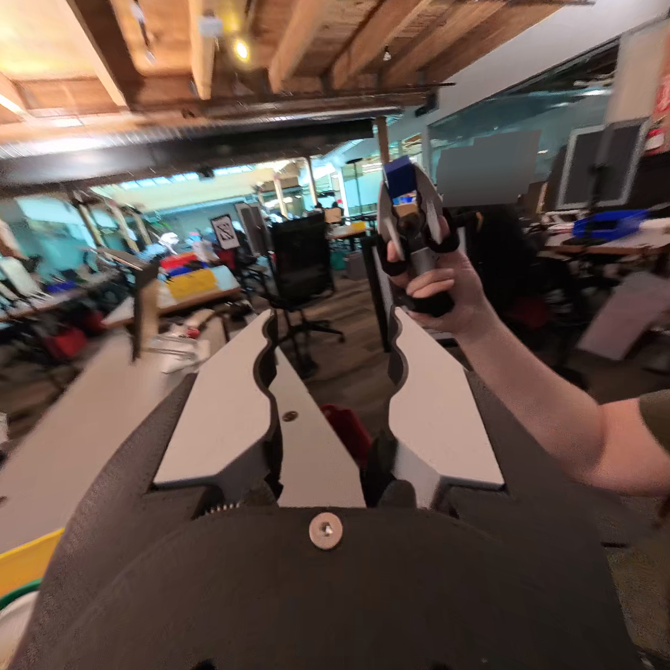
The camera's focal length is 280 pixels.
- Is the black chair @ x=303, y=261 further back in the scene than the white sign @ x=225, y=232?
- No.
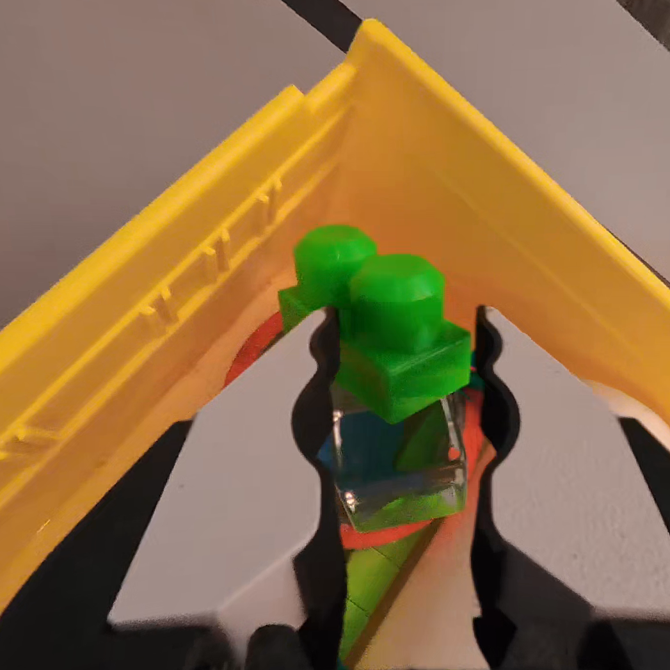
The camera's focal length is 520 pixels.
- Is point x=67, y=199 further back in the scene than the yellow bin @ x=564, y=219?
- Yes.
